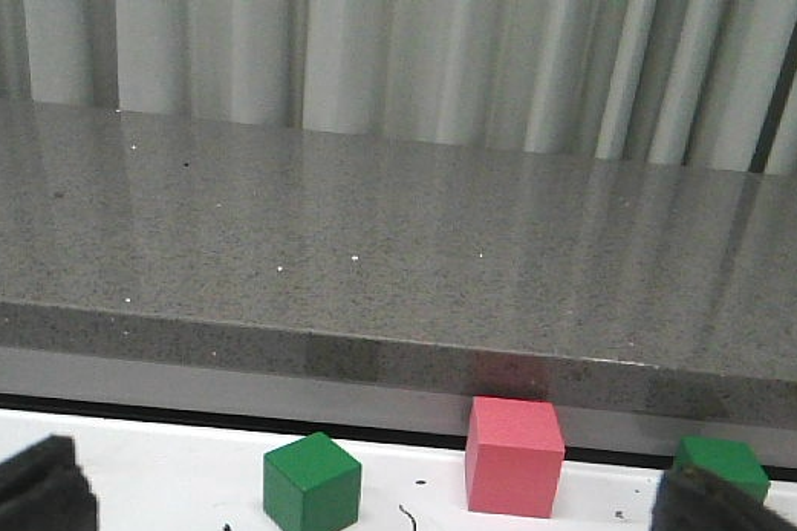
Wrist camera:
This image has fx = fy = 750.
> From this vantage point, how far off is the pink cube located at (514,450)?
The camera is 50.9 centimetres from the pink cube located at (514,450).
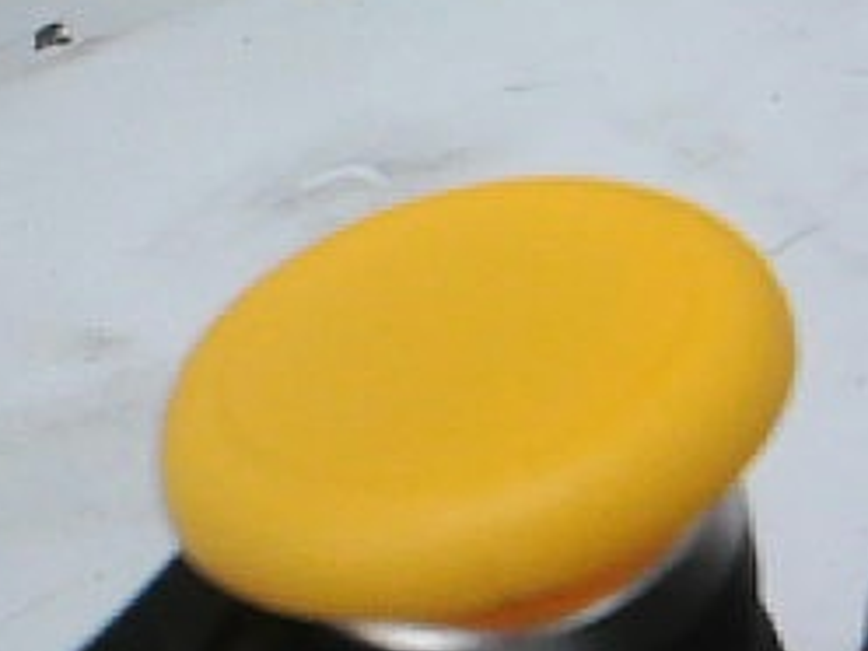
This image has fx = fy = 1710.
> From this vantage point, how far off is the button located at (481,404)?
The camera is 10.0 centimetres from the button located at (481,404).
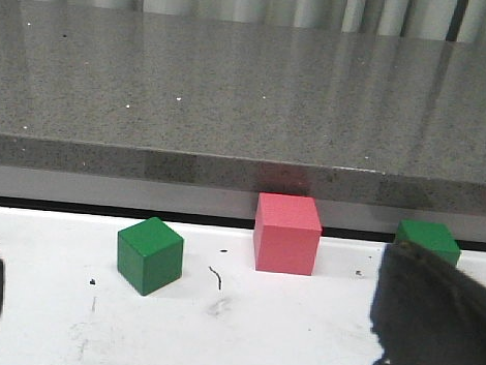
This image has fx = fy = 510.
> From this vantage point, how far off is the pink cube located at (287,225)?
The camera is 50.7 centimetres from the pink cube located at (287,225).
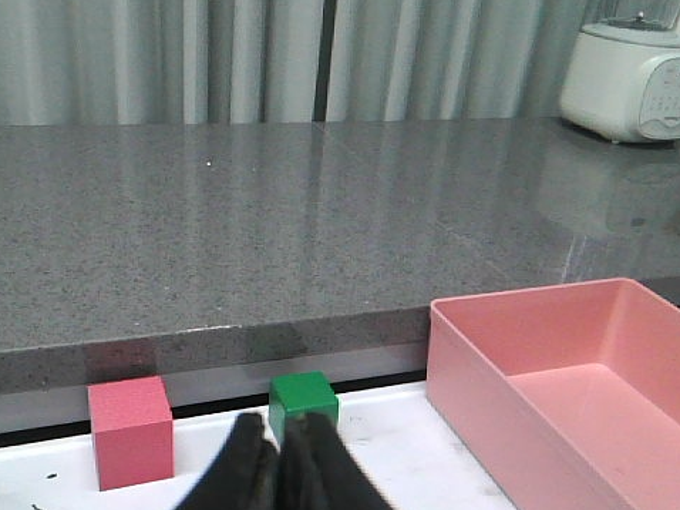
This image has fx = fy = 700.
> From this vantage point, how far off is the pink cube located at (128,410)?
The camera is 54.6 centimetres from the pink cube located at (128,410).
